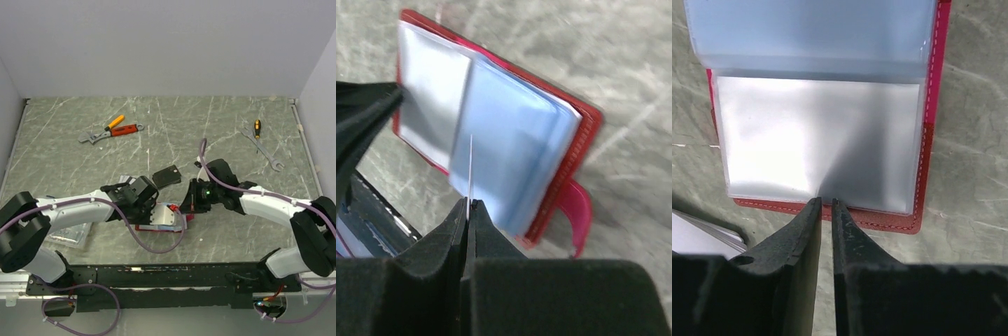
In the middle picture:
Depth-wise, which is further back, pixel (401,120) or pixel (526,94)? pixel (401,120)
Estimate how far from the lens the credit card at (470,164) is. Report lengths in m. 0.202
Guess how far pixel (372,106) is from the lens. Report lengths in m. 0.202
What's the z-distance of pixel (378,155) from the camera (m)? 0.316
